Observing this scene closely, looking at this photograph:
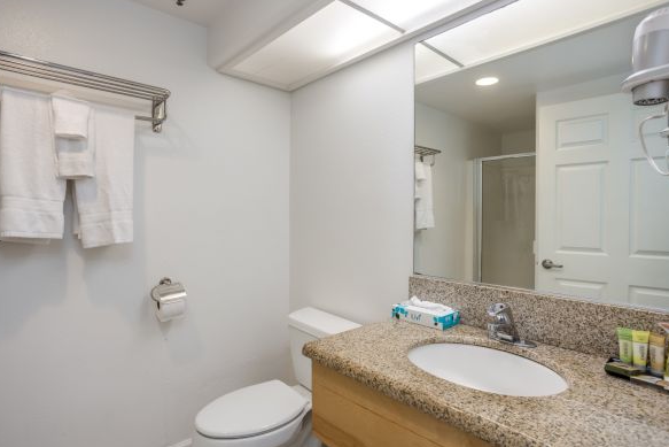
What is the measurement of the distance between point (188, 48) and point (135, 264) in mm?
1092

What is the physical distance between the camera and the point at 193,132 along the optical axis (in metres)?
1.74

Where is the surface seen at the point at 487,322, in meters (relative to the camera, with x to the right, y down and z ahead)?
(0.52, 0.34, 1.20)

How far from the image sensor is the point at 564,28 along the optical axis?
1.06 m

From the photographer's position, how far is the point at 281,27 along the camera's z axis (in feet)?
4.43

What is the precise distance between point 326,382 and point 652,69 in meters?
1.12

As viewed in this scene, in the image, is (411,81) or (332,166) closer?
(411,81)

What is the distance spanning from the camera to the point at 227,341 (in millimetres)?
1894

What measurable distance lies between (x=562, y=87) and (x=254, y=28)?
1.17 metres

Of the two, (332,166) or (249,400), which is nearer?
(249,400)

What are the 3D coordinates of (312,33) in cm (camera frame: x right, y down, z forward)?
(-9, -79, 144)

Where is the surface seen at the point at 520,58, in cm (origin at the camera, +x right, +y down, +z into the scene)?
(62, -55, 116)

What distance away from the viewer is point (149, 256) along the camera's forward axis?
5.35 feet

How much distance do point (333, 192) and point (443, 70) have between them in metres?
0.77

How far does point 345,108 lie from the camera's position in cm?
175

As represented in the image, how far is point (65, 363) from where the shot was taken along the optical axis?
1423mm

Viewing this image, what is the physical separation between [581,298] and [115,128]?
1792mm

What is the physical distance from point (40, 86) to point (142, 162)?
449 mm

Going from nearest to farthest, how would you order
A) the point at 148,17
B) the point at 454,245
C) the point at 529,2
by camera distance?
1. the point at 529,2
2. the point at 454,245
3. the point at 148,17

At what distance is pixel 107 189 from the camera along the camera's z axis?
1396 mm

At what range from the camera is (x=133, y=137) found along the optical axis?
1.49 metres

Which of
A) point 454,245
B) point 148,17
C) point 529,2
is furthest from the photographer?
point 148,17
